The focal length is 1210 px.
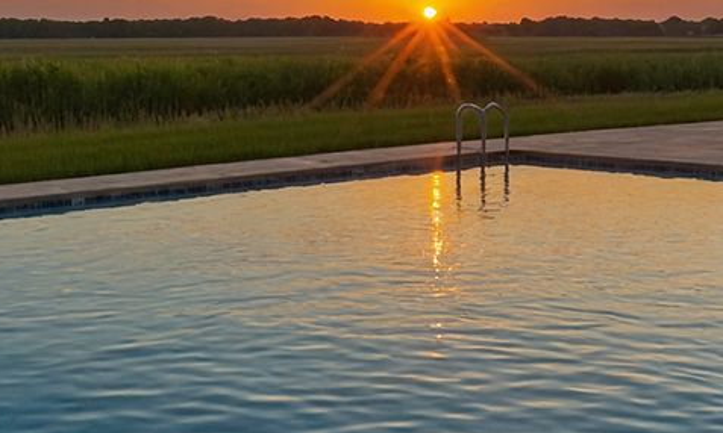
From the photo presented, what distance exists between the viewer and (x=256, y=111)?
23070mm

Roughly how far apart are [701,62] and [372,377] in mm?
34977

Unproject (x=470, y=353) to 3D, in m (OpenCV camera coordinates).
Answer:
(0.62, 0.79, 6.89)

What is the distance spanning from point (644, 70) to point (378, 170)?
72.3 ft

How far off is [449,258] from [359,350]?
277cm

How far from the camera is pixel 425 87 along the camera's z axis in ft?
92.2

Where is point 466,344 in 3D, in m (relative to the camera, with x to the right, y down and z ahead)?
(0.62, 0.75, 7.08)

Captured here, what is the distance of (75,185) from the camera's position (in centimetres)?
1302

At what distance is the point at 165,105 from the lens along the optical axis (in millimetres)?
21765

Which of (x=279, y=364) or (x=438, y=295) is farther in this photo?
(x=438, y=295)

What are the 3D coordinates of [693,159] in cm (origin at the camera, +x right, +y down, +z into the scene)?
(401, -68, 1464)

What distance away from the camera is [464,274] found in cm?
902

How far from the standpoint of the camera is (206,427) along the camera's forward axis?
18.9 feet

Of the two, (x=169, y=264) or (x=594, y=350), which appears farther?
(x=169, y=264)

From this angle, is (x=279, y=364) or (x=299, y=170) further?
(x=299, y=170)

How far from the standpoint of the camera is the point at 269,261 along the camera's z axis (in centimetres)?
960

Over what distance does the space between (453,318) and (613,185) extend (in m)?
6.50

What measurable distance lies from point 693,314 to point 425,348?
76.0 inches

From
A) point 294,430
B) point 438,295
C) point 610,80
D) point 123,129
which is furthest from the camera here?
point 610,80

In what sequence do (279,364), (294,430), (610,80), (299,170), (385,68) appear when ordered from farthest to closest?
1. (610,80)
2. (385,68)
3. (299,170)
4. (279,364)
5. (294,430)

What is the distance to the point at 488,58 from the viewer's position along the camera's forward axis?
3050 cm

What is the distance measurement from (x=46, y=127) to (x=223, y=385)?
537 inches

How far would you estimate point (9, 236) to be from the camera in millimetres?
10912
